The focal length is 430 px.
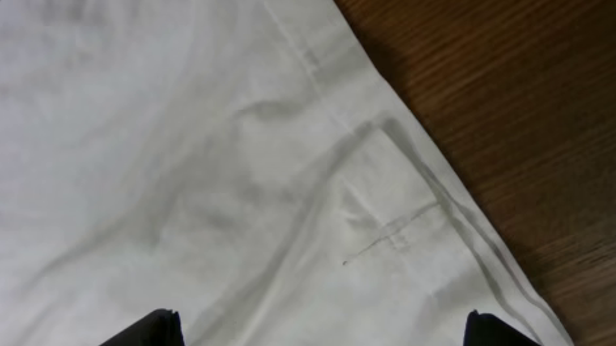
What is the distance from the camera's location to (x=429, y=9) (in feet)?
0.553

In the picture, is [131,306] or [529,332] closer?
[529,332]

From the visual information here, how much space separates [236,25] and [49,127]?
0.108m

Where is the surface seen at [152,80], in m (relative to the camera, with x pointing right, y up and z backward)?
(-0.071, 0.043, -0.197)

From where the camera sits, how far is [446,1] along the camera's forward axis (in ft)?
0.548

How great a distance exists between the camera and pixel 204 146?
0.195 metres

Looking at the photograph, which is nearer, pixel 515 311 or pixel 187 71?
pixel 515 311

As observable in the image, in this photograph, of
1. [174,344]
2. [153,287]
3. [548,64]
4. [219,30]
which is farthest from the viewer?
[153,287]

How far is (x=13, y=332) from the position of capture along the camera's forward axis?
0.230 metres

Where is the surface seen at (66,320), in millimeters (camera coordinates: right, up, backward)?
(-125, -76, -222)

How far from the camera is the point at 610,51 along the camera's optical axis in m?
0.156

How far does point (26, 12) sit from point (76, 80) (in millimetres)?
41

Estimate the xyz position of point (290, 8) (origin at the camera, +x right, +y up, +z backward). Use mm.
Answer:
(-7, 70, -180)

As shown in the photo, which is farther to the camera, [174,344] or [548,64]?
[548,64]

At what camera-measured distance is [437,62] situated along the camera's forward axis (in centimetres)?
17.0

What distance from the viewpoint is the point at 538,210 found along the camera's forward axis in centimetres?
16.7

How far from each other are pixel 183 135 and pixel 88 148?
0.167 ft

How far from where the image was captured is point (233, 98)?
19.0cm

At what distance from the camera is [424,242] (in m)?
0.178

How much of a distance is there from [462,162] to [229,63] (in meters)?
0.109

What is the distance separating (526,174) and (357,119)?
0.235ft

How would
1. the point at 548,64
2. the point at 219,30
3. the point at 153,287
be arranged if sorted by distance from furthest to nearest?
the point at 153,287
the point at 219,30
the point at 548,64

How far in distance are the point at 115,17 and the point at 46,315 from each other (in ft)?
0.511
